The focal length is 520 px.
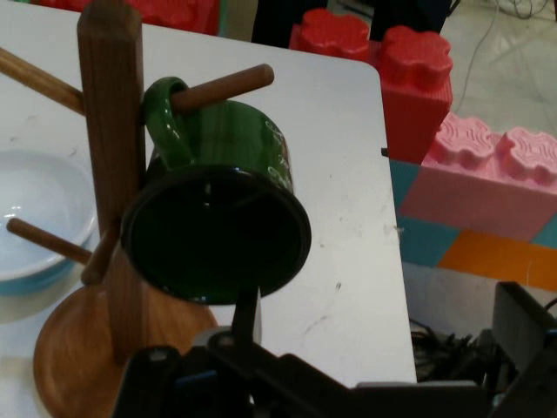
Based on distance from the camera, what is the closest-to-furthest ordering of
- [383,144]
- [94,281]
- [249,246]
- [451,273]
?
[94,281] → [249,246] → [383,144] → [451,273]

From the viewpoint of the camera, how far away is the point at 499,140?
1137mm

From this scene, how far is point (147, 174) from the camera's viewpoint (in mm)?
263

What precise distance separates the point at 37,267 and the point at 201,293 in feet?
0.704

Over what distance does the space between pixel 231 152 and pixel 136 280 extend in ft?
0.459

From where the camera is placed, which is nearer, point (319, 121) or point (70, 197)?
point (70, 197)

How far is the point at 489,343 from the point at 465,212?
384 mm

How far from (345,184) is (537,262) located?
2.788 feet

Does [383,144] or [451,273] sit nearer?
[383,144]

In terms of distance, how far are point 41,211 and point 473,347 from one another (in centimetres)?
68.6

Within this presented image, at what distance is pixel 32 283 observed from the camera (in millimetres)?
450

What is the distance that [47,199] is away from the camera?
51.1cm

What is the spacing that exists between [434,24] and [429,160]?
0.260 m

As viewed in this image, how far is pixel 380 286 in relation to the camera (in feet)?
1.753

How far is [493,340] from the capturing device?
836mm

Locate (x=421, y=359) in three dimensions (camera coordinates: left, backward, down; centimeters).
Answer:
(-26.7, -99.1, 28.1)

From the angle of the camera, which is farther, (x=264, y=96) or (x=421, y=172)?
(x=421, y=172)

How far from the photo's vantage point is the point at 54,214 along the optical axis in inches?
20.02

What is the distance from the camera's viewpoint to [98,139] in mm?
241

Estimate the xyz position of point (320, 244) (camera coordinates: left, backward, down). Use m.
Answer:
(-0.045, -0.558, 0.037)

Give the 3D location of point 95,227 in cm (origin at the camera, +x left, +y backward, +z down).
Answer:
(16.7, -48.2, 1.7)

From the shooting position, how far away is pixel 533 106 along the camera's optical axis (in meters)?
1.956

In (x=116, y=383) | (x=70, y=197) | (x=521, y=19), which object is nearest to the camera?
(x=116, y=383)
